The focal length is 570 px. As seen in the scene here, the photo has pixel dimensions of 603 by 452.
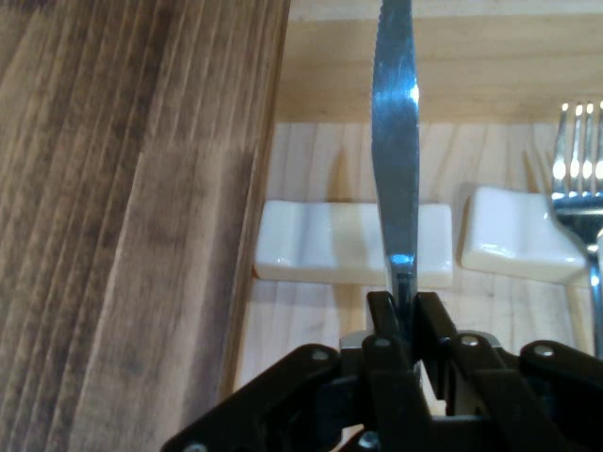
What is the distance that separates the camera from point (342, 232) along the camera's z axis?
305mm

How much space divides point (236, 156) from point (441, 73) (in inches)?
5.91

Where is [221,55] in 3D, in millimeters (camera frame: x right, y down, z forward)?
(-35, -74, 248)

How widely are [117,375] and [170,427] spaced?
27 mm

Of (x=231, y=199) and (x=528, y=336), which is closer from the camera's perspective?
(x=231, y=199)

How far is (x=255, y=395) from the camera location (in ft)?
0.384

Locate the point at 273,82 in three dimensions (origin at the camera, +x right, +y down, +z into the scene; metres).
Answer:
(-0.012, -0.062, 0.248)

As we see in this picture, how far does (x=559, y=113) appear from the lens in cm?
33.1

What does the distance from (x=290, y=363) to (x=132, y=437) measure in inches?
3.41

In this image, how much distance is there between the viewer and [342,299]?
12.28 inches

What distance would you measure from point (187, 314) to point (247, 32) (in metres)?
0.128

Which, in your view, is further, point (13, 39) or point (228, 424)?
point (13, 39)

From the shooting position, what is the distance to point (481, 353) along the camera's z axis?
13.1 cm

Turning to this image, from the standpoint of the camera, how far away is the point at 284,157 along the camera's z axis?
1.161ft

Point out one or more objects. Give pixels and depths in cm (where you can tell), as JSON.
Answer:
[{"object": "knife", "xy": [396, 141]}, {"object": "fork", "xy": [579, 141], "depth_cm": 30.4}]

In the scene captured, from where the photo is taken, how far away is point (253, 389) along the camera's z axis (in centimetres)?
11.9

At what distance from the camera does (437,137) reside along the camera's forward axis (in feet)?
1.146

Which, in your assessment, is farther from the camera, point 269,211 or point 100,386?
point 269,211
